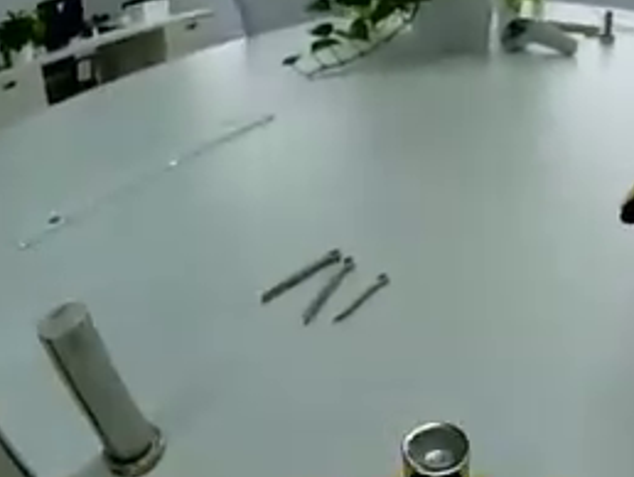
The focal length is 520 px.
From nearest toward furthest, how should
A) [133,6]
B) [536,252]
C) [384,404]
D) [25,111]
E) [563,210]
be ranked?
[384,404] → [536,252] → [563,210] → [25,111] → [133,6]

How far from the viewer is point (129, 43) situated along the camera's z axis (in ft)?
10.691

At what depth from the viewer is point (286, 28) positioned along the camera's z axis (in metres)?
1.341

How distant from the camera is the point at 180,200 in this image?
1.278ft

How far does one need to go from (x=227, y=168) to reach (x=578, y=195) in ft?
0.906

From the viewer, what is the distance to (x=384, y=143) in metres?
0.435

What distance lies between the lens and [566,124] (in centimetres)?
43.9

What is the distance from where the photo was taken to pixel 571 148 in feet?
1.259

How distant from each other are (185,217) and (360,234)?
0.132 metres

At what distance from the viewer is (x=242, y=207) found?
35.9 cm

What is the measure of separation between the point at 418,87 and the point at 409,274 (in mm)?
396

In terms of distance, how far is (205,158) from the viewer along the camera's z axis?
465 mm

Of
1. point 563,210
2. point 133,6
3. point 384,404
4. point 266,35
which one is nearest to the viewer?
point 384,404

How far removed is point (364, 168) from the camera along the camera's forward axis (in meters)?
0.390

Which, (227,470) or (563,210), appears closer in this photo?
(227,470)

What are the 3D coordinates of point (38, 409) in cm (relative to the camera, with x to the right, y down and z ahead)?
(-13.4, 7.6, 21.0)

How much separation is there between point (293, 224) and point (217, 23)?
377.2 cm

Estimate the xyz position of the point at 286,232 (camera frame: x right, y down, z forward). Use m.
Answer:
(-0.019, -0.004, 0.318)

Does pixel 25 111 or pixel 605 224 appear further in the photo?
pixel 25 111

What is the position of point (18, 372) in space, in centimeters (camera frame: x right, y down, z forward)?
(-16.0, 6.6, 23.5)

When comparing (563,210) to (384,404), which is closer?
(384,404)

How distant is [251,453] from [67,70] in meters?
3.887

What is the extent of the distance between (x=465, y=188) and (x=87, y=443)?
274mm
